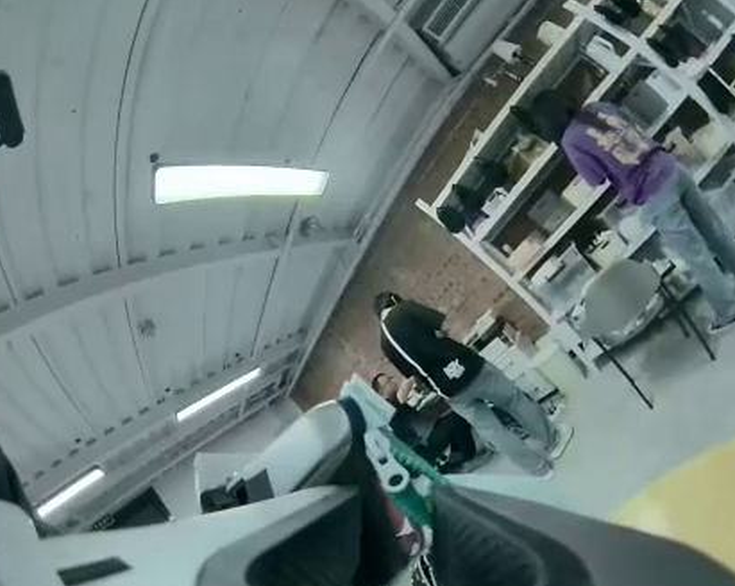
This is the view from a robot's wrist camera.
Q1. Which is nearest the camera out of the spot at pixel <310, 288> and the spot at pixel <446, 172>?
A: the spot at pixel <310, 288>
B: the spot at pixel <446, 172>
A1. B

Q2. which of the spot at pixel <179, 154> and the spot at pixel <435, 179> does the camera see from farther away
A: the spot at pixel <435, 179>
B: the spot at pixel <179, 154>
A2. A

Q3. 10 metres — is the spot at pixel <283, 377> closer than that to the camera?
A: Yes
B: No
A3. A

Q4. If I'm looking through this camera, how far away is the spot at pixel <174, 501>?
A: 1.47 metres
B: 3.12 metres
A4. B

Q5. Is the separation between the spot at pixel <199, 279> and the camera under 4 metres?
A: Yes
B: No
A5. A

